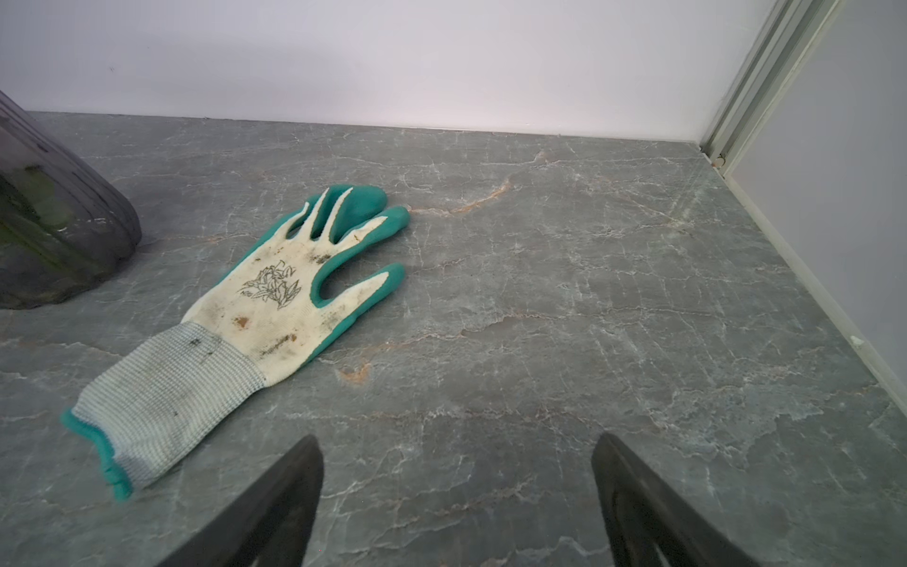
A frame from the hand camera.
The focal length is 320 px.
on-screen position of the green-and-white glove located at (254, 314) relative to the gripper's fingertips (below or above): above
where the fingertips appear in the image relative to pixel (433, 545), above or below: above
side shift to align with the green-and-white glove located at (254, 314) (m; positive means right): -0.13
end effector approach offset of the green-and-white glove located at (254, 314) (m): 0.10
